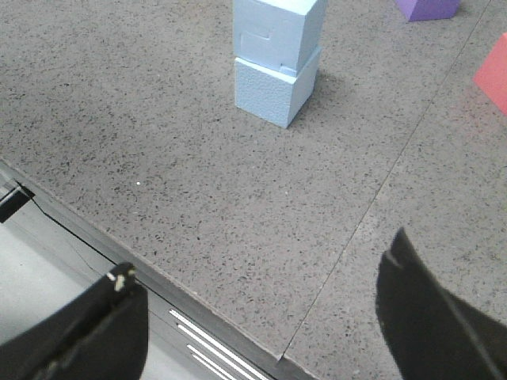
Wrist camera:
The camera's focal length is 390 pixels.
With respect to the fingers, the red cube is located on the right.
In the gripper's forward direction, the gap from the tips to the red cube measures 327 mm.
